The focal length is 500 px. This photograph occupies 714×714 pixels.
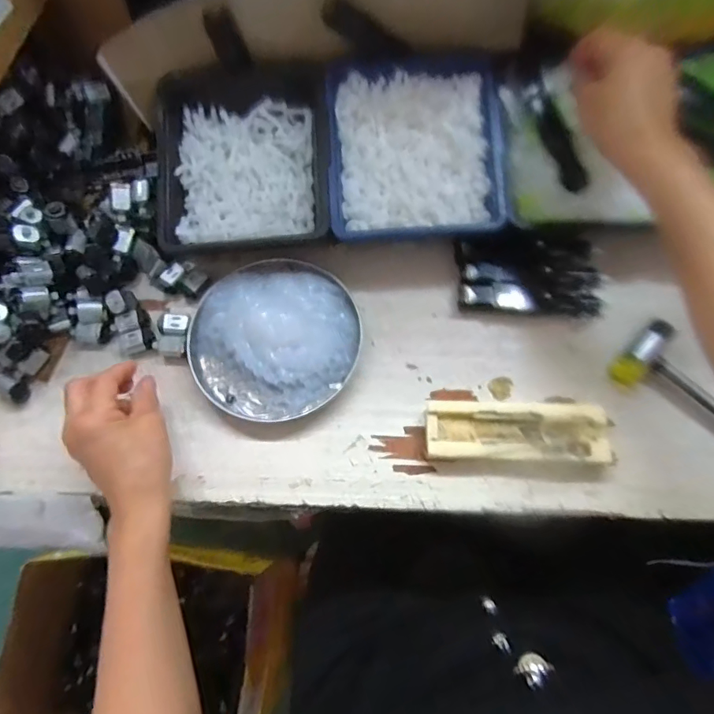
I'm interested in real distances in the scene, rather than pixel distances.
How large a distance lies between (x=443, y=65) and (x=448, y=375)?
0.900ft

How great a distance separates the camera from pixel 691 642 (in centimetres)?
78.3

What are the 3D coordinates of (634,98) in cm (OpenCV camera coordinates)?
(18.5, -17.3, 33.5)

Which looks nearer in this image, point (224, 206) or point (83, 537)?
point (83, 537)

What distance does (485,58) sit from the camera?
44.1 cm

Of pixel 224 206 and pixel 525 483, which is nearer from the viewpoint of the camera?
pixel 525 483

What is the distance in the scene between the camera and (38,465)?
1.391ft

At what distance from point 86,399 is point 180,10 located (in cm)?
32.0

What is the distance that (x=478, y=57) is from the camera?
442 mm

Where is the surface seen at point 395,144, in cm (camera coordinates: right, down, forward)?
(3.4, -18.8, 44.3)

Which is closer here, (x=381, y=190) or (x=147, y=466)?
(x=147, y=466)

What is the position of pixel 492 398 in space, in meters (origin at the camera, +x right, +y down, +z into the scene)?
(0.114, 0.035, 0.423)

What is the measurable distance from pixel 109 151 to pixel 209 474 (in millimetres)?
323

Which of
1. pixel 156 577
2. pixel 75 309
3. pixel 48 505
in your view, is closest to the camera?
pixel 156 577

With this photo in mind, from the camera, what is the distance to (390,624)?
0.44 meters

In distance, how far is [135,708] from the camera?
0.969ft

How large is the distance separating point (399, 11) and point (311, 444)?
36.4 centimetres

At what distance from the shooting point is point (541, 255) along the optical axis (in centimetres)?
44.2

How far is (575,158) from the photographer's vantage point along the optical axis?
428mm

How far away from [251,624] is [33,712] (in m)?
0.29

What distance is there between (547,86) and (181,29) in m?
0.31

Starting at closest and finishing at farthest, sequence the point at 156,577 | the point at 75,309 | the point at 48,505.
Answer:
1. the point at 156,577
2. the point at 48,505
3. the point at 75,309

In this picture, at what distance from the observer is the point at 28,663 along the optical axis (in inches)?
24.37
